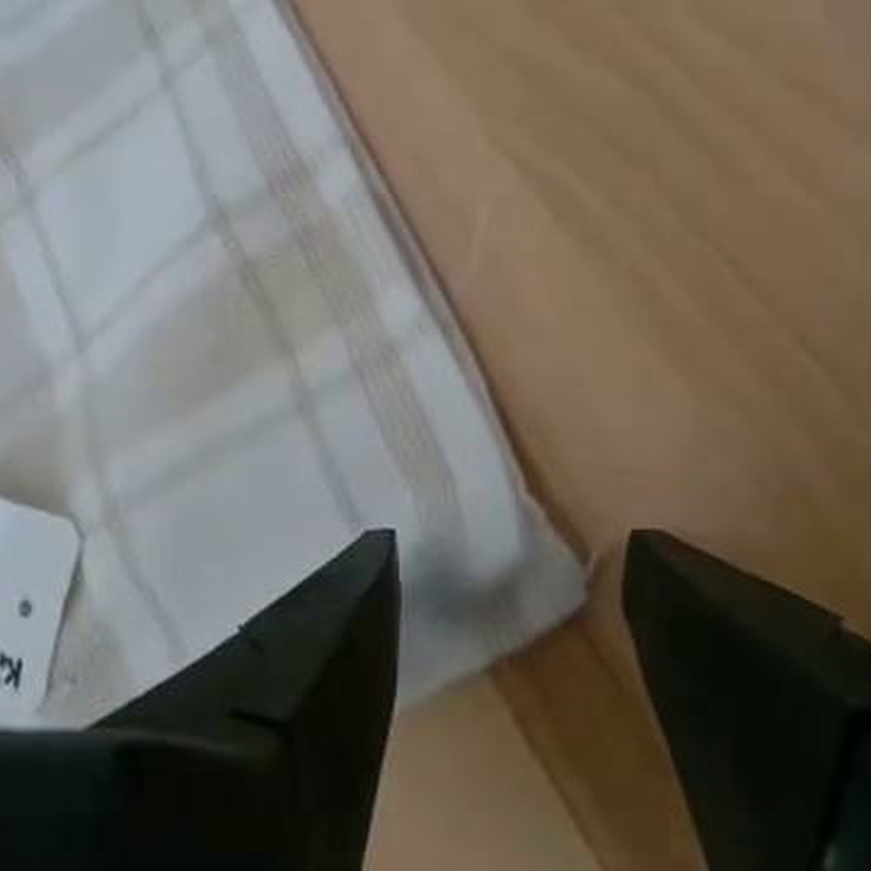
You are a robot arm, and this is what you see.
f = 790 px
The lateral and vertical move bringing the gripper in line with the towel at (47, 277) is 9 cm left and 3 cm up.
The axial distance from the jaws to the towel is 6 cm.
